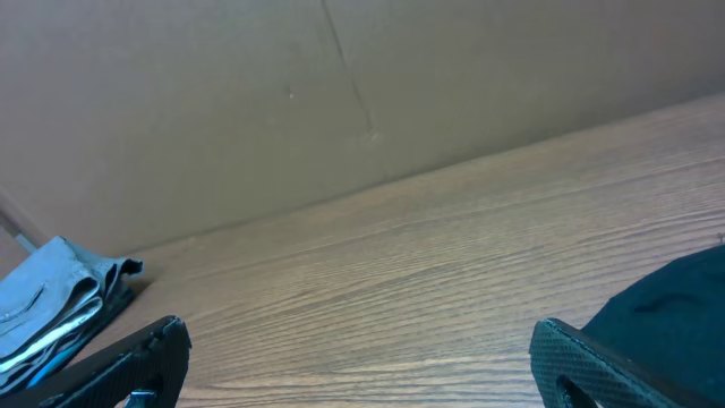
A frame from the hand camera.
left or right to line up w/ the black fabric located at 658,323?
right
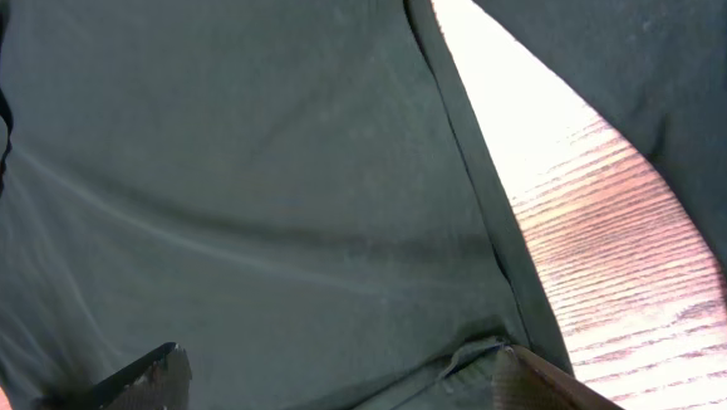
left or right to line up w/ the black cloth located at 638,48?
right
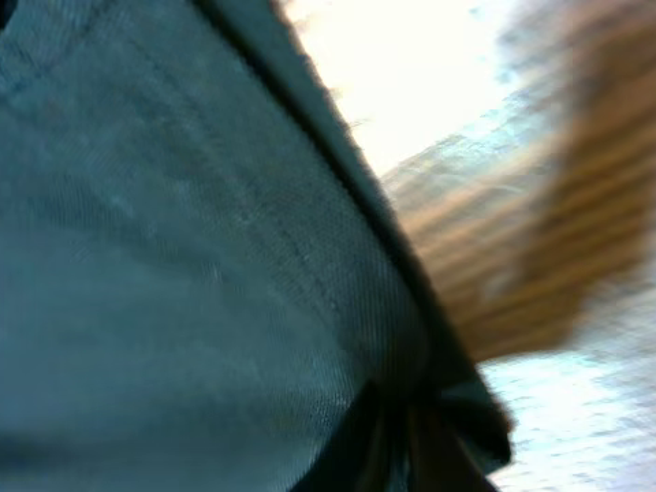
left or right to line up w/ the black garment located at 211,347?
left
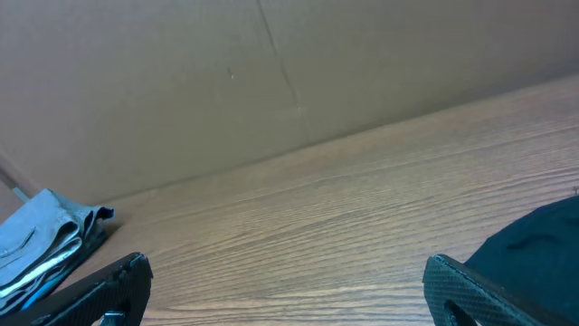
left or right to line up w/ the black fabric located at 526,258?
right
